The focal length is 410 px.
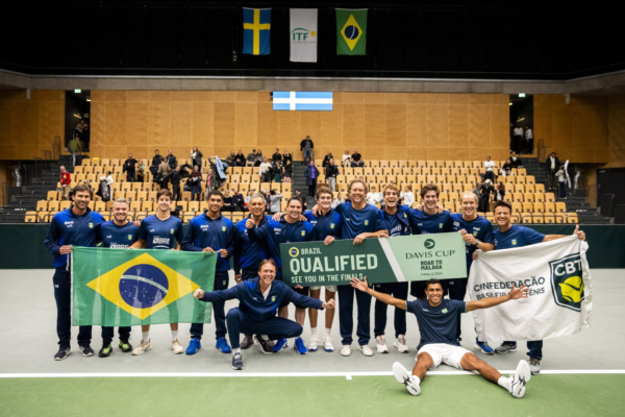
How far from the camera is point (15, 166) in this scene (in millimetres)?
24594

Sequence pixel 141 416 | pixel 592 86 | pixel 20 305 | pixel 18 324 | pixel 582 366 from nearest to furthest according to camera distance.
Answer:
pixel 141 416, pixel 582 366, pixel 18 324, pixel 20 305, pixel 592 86

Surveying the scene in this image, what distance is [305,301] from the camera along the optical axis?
5488mm

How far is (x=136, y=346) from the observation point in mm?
6219

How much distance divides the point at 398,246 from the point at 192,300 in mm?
3108

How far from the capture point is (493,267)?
5.93m

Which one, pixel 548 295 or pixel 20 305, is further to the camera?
pixel 20 305

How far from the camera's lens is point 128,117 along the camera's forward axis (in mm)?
23656

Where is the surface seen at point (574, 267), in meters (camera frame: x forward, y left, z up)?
(5.68, -3.65, -0.82)

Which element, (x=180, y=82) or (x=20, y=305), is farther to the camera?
(x=180, y=82)

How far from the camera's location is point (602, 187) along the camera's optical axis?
25.5m

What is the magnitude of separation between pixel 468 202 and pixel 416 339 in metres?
2.42

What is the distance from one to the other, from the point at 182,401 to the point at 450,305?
3.42 metres

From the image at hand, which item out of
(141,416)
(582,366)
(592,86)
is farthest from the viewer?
(592,86)

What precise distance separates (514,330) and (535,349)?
342 millimetres

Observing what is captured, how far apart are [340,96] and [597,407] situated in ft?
70.5

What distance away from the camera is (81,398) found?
4.47 meters

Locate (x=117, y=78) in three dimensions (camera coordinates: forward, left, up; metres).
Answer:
(23.66, 11.35, 7.54)

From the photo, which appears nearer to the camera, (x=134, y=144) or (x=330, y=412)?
(x=330, y=412)

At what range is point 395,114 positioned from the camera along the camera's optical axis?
24.0 metres

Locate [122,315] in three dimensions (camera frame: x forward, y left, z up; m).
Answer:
(5.85, 2.73, -1.54)

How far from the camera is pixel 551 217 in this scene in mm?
16625

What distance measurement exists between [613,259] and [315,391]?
14.4 meters
